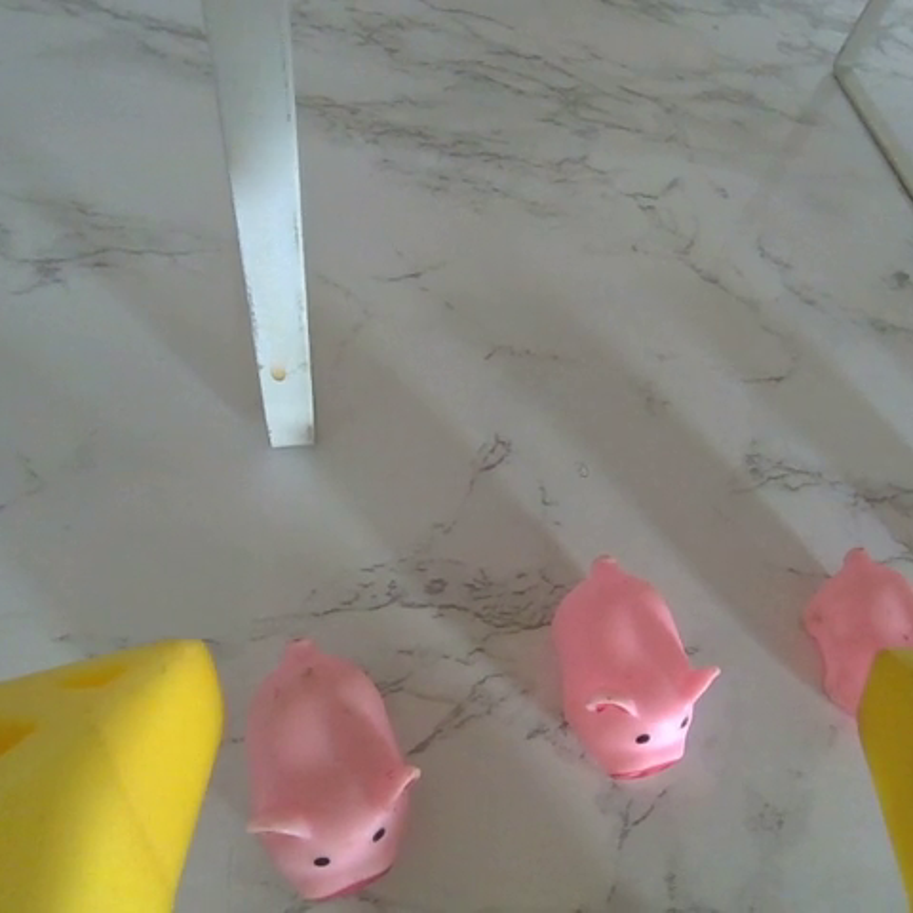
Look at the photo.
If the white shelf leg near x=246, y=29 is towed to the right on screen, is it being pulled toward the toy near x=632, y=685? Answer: yes
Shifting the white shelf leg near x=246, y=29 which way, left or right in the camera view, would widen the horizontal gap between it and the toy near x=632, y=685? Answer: left
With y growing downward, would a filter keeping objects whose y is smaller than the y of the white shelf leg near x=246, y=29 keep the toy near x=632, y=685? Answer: no
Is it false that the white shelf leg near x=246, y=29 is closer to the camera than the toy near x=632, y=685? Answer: no
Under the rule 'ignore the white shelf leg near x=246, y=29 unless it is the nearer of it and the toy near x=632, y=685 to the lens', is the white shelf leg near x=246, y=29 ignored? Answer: no
